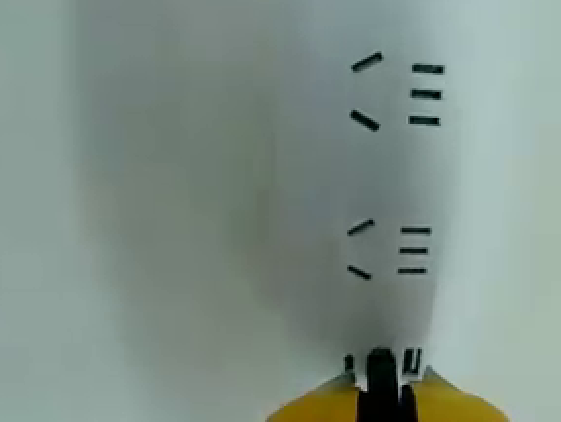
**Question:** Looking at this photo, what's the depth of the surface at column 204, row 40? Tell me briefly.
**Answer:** The camera sees the surface at column 204, row 40 at a depth of 0.095 meters.

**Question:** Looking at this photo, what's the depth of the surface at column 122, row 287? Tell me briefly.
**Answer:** The camera sees the surface at column 122, row 287 at a depth of 0.130 meters.

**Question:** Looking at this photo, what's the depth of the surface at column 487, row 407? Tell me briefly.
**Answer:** The camera sees the surface at column 487, row 407 at a depth of 0.079 meters.

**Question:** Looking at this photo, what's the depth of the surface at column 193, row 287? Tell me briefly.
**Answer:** The camera sees the surface at column 193, row 287 at a depth of 0.125 meters.

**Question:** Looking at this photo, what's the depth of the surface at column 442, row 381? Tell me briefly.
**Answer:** The camera sees the surface at column 442, row 381 at a depth of 0.098 meters.

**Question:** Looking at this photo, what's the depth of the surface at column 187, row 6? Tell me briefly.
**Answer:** The camera sees the surface at column 187, row 6 at a depth of 0.093 meters.

